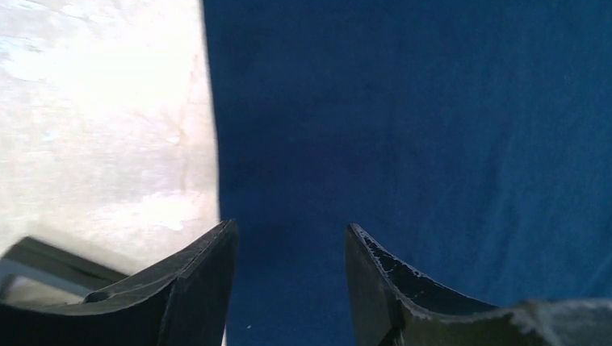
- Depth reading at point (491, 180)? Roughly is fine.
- 0.22 m
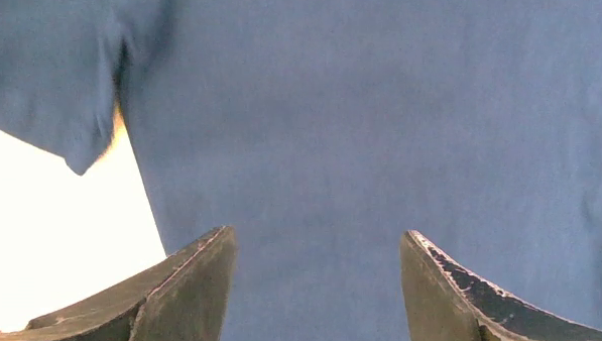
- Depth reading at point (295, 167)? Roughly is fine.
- 0.25 m
